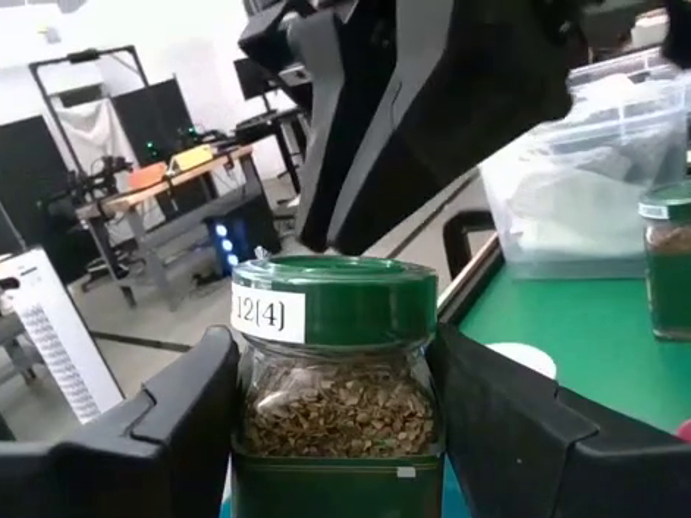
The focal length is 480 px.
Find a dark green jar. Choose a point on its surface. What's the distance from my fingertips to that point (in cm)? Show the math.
Where the fingertips would meet: at (331, 351), depth ≈ 11.0 cm
Dark green jar: at (679, 207), depth ≈ 30.7 cm
Ahead = object depth − fingertip depth = 30.7 − 11.0 = 19.7 cm
Right of the fingertips ≈ 24.6 cm
Down from the fingertips ≈ -5.9 cm
Total distance = √(ahead² + right² + down²) = √(19.7² + 24.6² + (-5.9)²) = 32.1 cm
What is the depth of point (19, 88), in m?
4.077
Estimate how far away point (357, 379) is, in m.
0.087
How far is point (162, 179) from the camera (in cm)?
321.9
